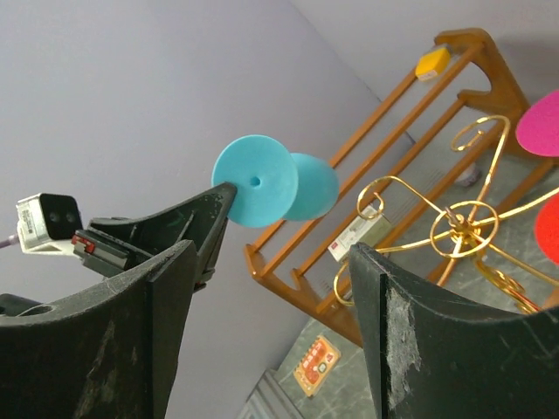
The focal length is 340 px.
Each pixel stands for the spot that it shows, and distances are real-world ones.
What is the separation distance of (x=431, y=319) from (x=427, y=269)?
0.661 metres

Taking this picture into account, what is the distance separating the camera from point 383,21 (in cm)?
66.7

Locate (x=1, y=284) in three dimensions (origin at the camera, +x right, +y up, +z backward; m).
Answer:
(-0.517, -0.140, -0.617)

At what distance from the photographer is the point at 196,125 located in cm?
70.8

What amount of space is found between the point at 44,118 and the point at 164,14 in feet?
0.968

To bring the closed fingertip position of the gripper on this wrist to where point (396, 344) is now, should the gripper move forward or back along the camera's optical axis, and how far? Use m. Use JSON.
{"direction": "back", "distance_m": 0.060}

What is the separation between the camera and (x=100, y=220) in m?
0.281

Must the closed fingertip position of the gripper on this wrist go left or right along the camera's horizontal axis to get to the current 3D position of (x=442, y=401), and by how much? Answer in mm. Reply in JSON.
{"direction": "right", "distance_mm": 35}

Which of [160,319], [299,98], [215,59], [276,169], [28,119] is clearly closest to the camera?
[160,319]

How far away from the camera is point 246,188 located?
0.905ft

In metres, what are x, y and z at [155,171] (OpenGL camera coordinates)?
(-0.263, 0.071, -0.687)

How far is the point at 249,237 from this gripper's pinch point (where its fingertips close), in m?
0.640

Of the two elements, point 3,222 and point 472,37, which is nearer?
point 472,37

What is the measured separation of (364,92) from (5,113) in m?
0.754

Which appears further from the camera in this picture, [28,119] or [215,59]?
[215,59]

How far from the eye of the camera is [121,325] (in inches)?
3.24

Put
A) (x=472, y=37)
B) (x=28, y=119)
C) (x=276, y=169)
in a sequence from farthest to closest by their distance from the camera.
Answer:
(x=28, y=119), (x=472, y=37), (x=276, y=169)

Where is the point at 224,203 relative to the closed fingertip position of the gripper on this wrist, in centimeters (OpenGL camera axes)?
(-4.5, 1.9, -12.4)

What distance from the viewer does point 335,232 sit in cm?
69.5

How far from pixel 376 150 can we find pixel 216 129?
367 mm

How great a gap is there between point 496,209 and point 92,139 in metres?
0.759

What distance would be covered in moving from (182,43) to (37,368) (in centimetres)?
73.4

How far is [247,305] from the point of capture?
0.798 meters

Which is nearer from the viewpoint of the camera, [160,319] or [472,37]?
[160,319]

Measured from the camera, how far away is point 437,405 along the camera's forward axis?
0.236 feet

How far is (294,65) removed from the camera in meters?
0.783

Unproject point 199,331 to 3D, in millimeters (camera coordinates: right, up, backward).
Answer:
(-191, -274, -755)
